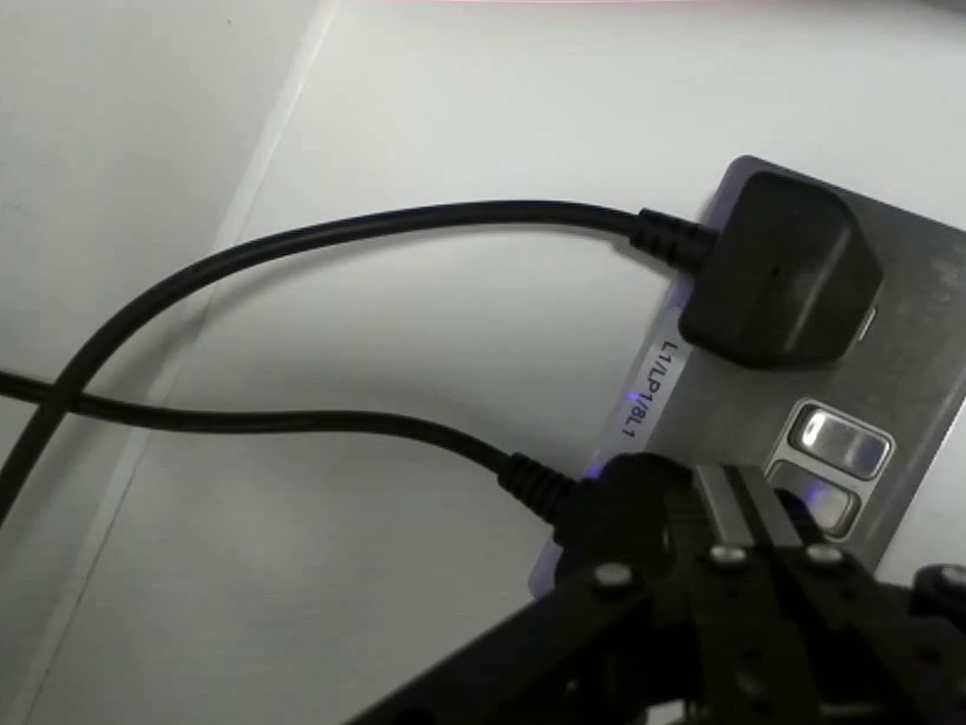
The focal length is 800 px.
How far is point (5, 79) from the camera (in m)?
0.212
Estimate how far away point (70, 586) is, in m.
0.308
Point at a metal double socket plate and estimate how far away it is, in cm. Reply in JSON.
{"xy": [841, 425], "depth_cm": 21.9}
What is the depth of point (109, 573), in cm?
30.6
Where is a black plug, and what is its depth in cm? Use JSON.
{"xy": [788, 273], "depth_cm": 20.2}
